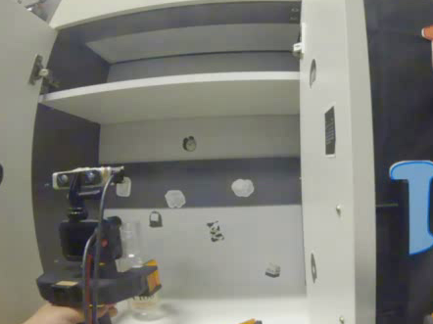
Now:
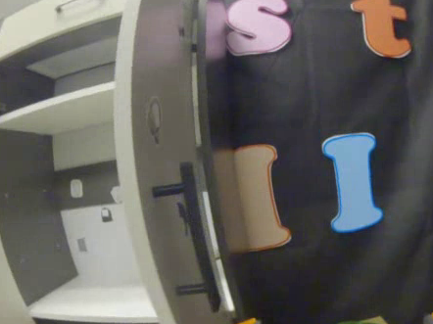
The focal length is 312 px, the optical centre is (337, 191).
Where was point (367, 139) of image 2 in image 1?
[430, 167]
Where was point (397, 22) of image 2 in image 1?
out of view
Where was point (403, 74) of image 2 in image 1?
out of view
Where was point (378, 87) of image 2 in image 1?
out of view
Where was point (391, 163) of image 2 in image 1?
out of view
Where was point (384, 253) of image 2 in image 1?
out of view
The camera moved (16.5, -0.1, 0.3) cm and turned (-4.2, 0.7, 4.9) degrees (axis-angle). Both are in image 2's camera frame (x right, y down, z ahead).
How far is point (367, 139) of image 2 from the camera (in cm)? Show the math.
Same point in image 1: (430, 167)
Lens distortion: too large to triangulate
Depth by eye ≈ 89.2 cm
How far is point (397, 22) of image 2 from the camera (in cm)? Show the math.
Same point in image 1: out of view, so can't triangulate
Depth by eye ≈ 88.6 cm
